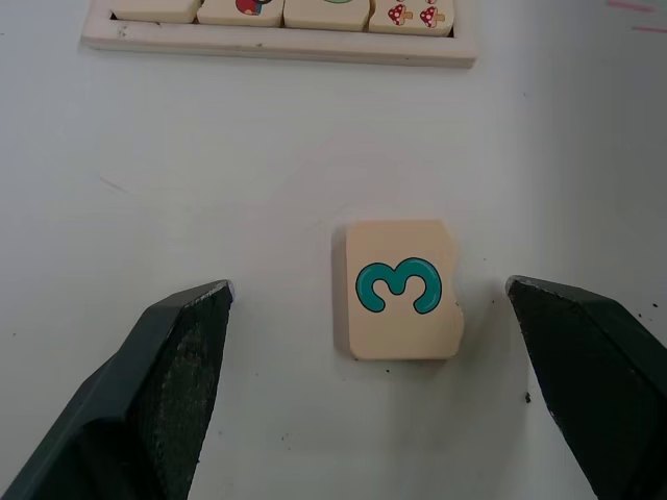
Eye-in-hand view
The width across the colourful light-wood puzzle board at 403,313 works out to 2.6cm.
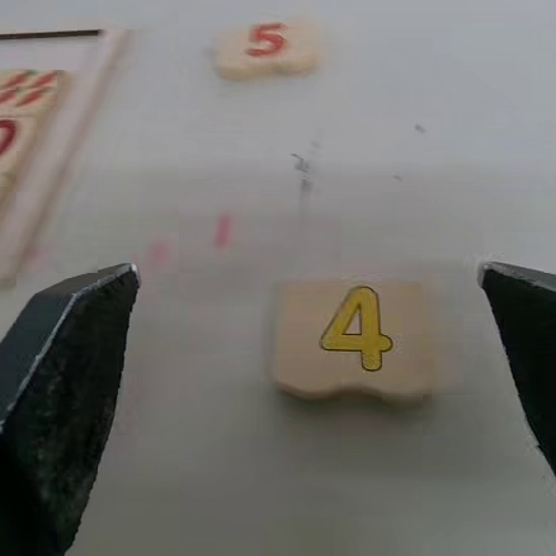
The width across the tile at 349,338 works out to 3.3cm.
